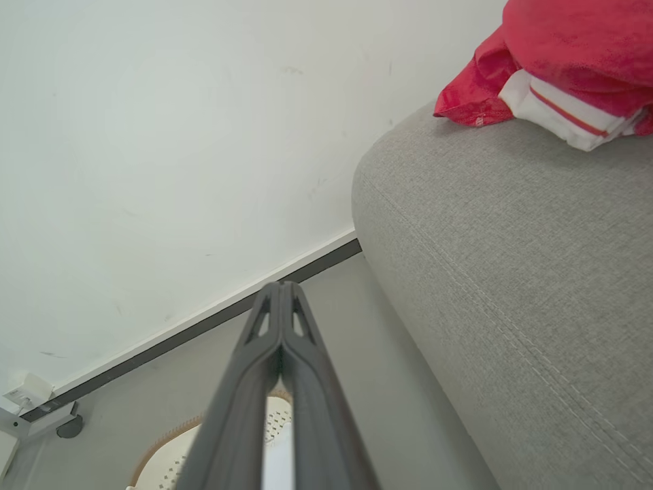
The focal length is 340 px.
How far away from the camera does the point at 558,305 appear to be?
0.648ft

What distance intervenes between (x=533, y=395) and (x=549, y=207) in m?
0.12

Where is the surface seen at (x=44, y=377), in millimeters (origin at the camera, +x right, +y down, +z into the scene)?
(-816, 381, 820)

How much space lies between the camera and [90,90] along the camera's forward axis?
1.766ft

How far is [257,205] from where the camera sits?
72.1 centimetres

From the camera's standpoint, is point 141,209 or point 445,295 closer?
point 445,295

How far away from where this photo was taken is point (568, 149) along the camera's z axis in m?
0.26

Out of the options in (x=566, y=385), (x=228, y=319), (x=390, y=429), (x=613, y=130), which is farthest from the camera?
(x=228, y=319)

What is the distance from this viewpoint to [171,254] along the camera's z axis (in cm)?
73.0

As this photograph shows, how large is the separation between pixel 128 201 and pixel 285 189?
0.33 m

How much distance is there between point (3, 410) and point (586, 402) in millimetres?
1156

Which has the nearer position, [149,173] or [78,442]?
[149,173]

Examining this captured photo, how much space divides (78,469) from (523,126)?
3.508 feet

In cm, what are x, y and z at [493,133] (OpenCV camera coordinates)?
(14.6, -9.8, 31.6)

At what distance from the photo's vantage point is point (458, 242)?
0.891 feet

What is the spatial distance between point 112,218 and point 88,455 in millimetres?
602

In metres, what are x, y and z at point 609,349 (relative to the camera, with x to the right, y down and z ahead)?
(0.140, 0.052, 0.171)

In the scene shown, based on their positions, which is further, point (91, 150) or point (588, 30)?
point (91, 150)

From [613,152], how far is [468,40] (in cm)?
53.2

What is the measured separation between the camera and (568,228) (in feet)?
0.71

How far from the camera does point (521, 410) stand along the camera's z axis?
0.648 ft

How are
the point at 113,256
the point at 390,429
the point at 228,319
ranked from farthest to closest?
the point at 228,319 > the point at 113,256 > the point at 390,429

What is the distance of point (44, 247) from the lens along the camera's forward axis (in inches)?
25.43
